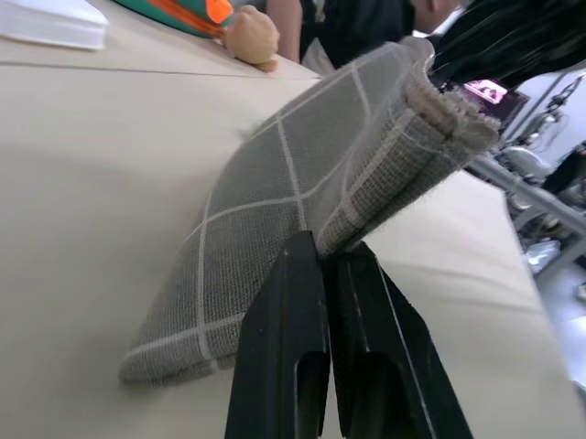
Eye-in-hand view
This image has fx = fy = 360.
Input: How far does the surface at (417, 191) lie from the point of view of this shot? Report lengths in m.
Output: 0.065 meters
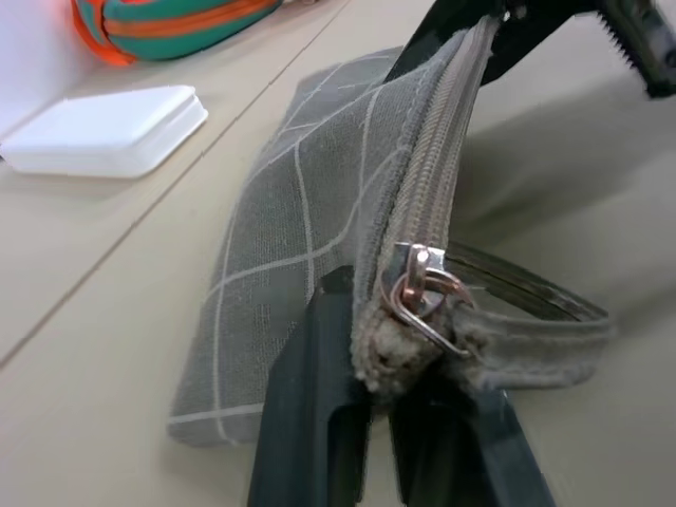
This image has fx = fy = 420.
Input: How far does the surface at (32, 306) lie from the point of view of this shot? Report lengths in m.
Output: 0.224 meters
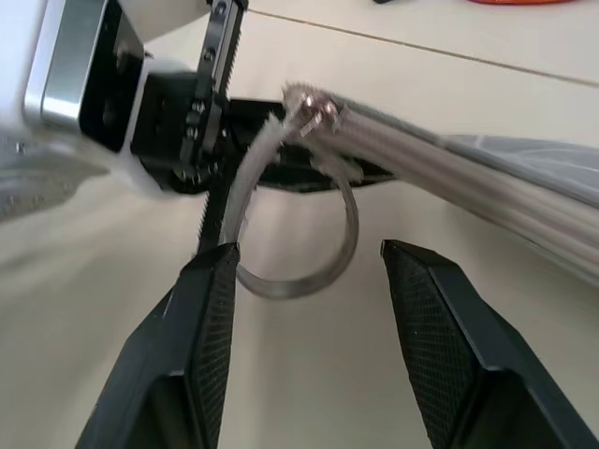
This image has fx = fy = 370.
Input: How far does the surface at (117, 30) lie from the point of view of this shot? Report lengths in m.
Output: 0.102 meters
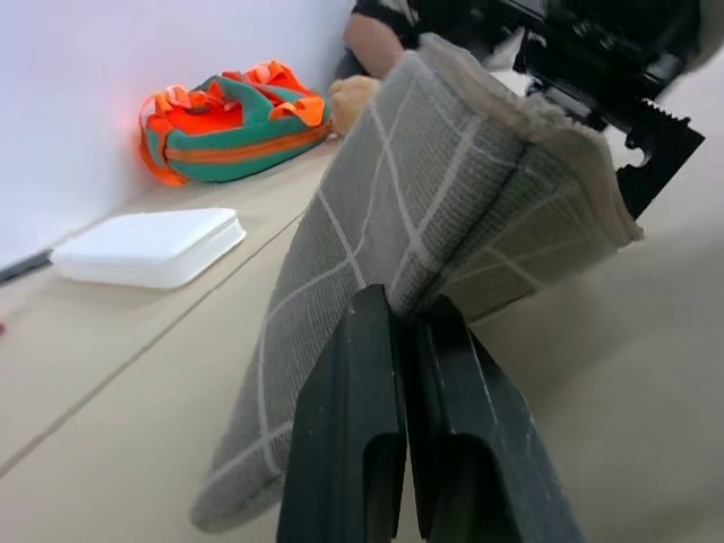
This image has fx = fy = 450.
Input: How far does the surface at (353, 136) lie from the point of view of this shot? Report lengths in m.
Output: 0.138 meters
